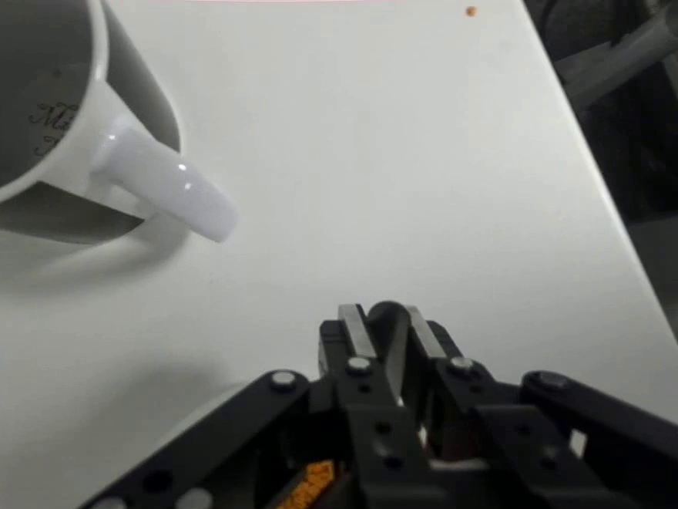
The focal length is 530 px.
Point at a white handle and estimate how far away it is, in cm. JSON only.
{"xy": [134, 163], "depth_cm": 15.4}
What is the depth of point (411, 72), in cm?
23.5
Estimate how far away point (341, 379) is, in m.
0.119
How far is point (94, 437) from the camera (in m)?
0.236
